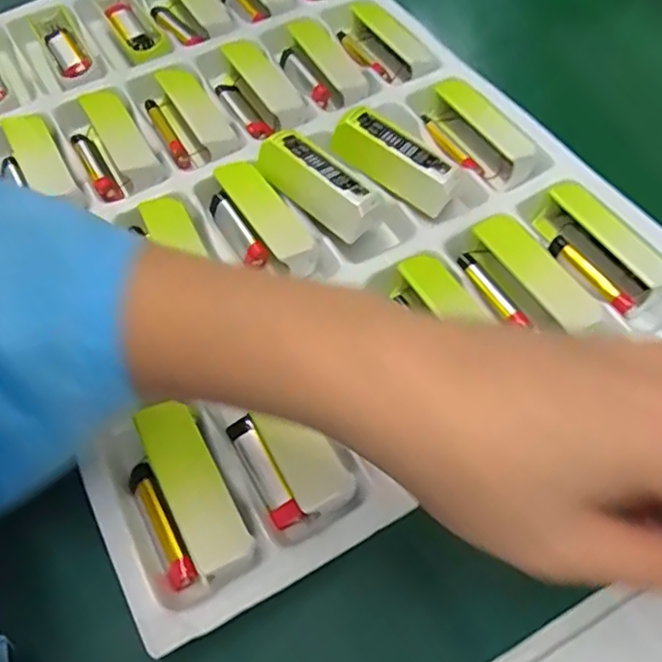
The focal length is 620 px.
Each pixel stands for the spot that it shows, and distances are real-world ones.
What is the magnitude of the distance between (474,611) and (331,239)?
0.197m

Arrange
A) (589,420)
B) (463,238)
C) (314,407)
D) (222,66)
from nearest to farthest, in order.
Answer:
(589,420) < (314,407) < (463,238) < (222,66)

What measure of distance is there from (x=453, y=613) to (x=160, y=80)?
36.3 centimetres

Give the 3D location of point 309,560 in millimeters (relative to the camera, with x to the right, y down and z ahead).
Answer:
(-9, 92, 248)

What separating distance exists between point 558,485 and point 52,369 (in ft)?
0.476

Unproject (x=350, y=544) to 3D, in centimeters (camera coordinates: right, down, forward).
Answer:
(0.8, 8.7, 25.2)

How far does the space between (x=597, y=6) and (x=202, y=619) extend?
86.4 centimetres

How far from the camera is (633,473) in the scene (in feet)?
0.484

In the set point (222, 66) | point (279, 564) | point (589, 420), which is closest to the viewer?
point (589, 420)

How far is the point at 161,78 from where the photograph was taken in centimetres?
41.3

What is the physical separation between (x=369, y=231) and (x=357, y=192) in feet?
0.075

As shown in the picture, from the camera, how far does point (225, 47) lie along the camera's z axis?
430 millimetres

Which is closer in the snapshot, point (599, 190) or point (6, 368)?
point (6, 368)

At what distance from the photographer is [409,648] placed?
0.253 meters

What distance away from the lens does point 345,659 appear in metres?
0.252

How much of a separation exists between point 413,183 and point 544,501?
23.8 cm

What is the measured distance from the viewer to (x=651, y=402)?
5.64 inches

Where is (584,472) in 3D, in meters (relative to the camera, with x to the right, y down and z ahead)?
(0.061, 0.034, 0.149)

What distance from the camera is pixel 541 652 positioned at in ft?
0.807

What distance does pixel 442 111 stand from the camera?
40.9 centimetres

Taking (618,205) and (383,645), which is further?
(618,205)

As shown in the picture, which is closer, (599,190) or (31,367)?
(31,367)

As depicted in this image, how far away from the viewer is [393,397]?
166mm
